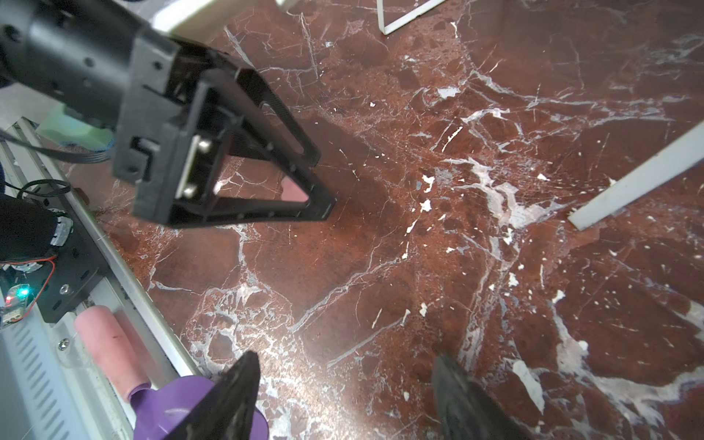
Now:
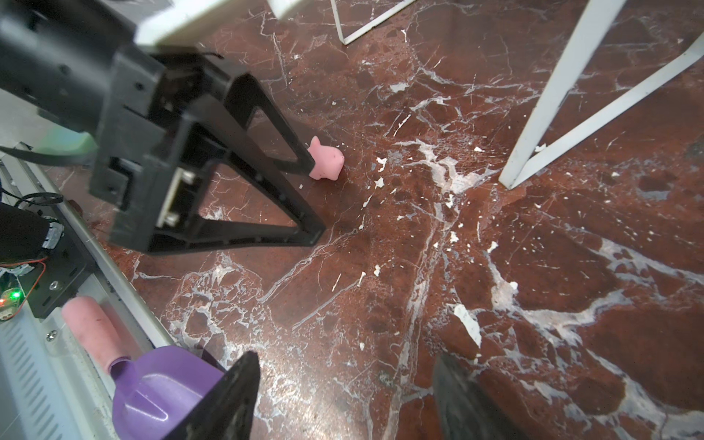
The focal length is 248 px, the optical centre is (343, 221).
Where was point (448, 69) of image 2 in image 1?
[506, 76]
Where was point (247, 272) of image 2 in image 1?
[275, 294]
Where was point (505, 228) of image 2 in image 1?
[574, 275]
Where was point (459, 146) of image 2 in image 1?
[520, 171]
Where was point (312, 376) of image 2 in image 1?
[350, 423]
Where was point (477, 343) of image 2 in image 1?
[540, 409]
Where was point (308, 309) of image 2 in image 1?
[344, 346]
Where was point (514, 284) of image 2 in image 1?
[583, 344]
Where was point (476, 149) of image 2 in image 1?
[540, 176]
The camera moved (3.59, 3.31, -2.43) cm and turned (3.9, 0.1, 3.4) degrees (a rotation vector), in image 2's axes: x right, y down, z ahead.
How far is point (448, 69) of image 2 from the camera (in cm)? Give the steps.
Same point in image 1: (506, 76)
Lens distortion: small, but non-square pixels can throw off triangulation
Depth ≈ 28.2 cm
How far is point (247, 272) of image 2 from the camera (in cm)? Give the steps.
Same point in image 1: (275, 294)
Lens distortion: small
Without the rotation = (275, 294) rotated by (-3.9, -0.1, -3.4) degrees = (278, 317)
Disparity in y = 317 − 272 = 45 px
Pixels from centre = 317 − 221 = 96 px
Depth = (focal length × move down − pixels from centre × move ahead) ÷ disparity = (248 × 3.31 − 96 × (-2.43)) ÷ 45 = (820.88 − (-233.28)) ÷ 45 = 1054.16 ÷ 45 = 23.4 cm
